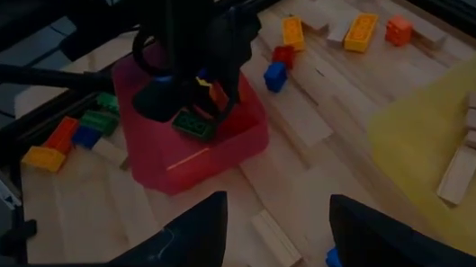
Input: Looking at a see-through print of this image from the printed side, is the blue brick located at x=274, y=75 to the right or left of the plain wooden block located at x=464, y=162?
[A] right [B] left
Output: B
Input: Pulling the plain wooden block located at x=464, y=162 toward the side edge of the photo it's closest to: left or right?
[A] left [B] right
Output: B
